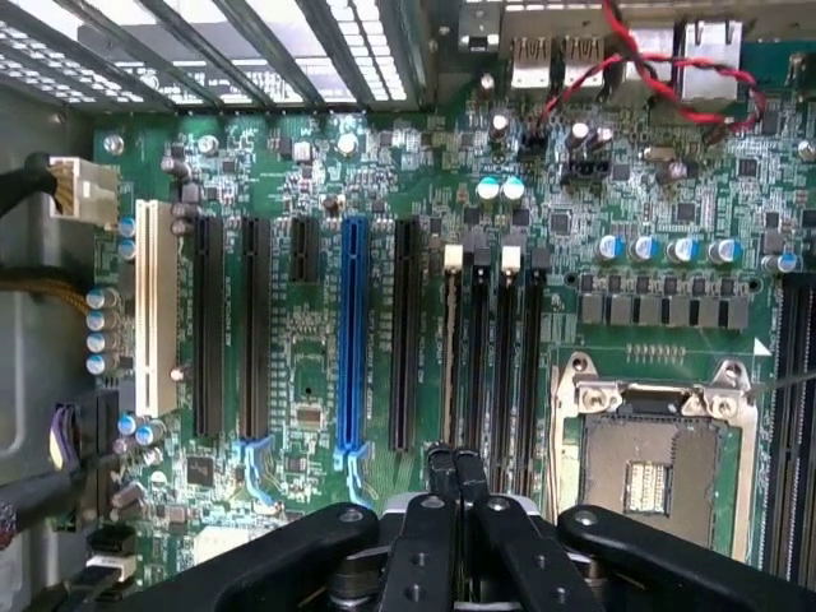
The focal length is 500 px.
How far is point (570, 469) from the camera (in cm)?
19.5
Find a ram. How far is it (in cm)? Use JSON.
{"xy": [449, 357], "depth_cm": 17.9}
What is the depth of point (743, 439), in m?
0.19
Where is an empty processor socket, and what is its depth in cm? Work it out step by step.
Pixel: (650, 472)
Opposite edges: (553, 450), (756, 461)
Span in pixels = √((756 - 553)² + (461 - 450)²) = 203 px
True span ≈ 7.5 cm
Distance = focal length · true span / span in pixels = 500 · 7.5 / 203 = 18.5 cm
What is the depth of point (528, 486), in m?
0.20
